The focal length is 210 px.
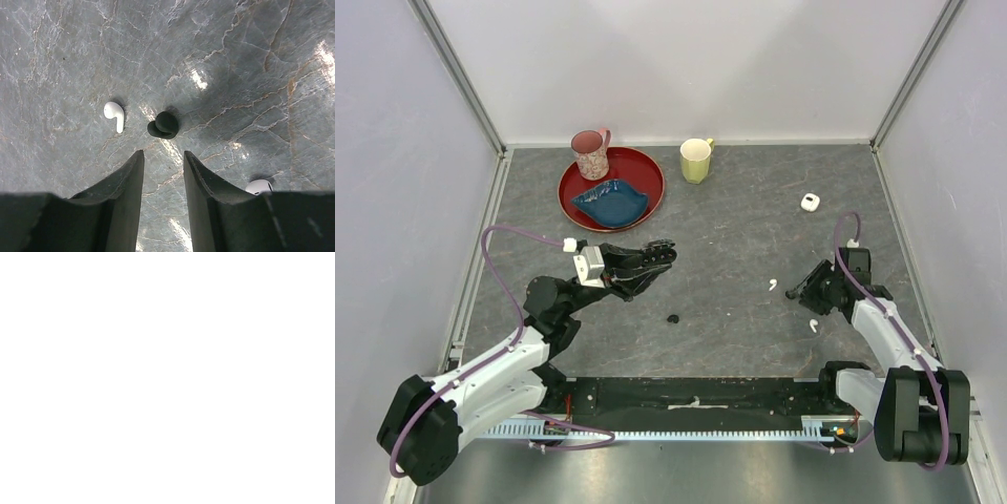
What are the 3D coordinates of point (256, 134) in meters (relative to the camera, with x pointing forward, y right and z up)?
(0.137, 0.061, -0.006)

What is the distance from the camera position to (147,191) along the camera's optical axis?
222 mm

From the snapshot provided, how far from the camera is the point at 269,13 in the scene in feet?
0.347

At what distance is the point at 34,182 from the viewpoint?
36.9 cm

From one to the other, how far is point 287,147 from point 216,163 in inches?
2.06

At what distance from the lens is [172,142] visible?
0.175 m

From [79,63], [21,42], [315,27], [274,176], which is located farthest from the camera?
[21,42]

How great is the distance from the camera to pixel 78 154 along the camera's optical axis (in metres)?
0.255

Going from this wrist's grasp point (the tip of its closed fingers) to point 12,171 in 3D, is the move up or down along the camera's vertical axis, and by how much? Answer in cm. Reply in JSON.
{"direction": "down", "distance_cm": 6.8}

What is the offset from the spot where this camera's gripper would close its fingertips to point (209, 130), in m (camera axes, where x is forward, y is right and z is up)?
(0.004, 0.034, 0.018)

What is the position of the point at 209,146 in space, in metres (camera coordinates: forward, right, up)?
(0.160, 0.033, -0.016)

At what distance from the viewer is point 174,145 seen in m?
0.175

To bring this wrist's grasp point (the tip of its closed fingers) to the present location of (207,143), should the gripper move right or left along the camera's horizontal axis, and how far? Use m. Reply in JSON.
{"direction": "right", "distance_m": 0.034}

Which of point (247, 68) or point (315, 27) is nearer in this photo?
point (315, 27)

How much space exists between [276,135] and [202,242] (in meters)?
0.089

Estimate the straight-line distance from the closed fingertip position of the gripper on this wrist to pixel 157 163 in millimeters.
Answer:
49

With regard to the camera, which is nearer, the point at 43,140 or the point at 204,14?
the point at 204,14

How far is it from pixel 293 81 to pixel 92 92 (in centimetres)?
16.3

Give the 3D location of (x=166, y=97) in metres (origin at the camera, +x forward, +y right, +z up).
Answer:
(0.158, 0.000, 0.023)

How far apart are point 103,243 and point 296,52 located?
0.124 meters

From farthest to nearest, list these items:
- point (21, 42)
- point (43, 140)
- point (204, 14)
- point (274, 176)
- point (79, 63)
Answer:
point (43, 140) > point (21, 42) > point (79, 63) > point (274, 176) > point (204, 14)

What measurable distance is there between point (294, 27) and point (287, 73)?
0.92 inches

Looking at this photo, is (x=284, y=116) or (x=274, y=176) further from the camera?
(x=274, y=176)

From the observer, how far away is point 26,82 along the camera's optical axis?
239 mm

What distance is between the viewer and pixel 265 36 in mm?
111

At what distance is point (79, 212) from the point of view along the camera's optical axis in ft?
0.143

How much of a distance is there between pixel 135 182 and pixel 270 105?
0.092 meters
